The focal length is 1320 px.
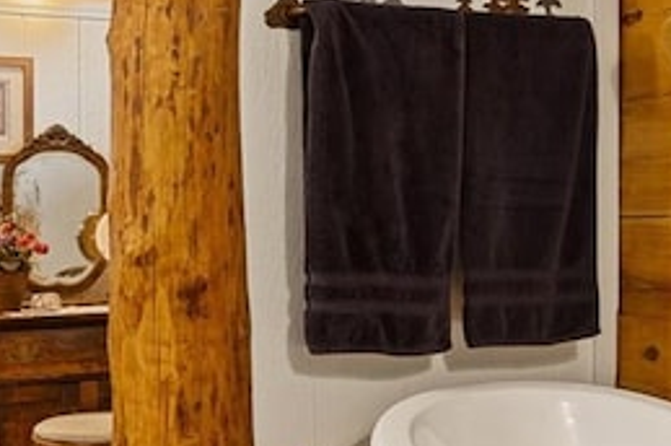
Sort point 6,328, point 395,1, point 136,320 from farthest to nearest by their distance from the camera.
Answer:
1. point 6,328
2. point 395,1
3. point 136,320

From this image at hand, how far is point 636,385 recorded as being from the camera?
3357 millimetres

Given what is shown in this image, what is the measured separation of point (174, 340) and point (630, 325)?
132 cm

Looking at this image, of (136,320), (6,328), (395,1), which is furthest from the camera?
(6,328)

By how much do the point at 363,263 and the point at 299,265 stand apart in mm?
170

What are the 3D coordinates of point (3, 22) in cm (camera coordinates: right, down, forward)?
(-124, -75, 501)

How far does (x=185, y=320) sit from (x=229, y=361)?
0.14m

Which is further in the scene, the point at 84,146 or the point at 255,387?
the point at 84,146

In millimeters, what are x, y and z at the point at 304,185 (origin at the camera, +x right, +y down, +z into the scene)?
(-67, -83, 2903)

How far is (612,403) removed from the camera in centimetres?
298

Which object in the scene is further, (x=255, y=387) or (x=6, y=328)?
(x=6, y=328)

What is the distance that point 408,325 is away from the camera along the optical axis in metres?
2.93

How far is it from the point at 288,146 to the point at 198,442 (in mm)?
725

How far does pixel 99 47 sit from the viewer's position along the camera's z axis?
5.20 metres

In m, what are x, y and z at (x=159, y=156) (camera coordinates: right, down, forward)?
(-0.34, -0.13, 2.59)

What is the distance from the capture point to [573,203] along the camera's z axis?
3165 mm

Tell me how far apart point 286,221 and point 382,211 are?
223 millimetres

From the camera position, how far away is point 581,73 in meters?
3.16

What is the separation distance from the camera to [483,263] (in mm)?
3058

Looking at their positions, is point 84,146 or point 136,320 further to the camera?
point 84,146

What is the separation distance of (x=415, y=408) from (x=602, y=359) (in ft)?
2.56

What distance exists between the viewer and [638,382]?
11.0ft

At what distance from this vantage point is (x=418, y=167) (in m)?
2.96
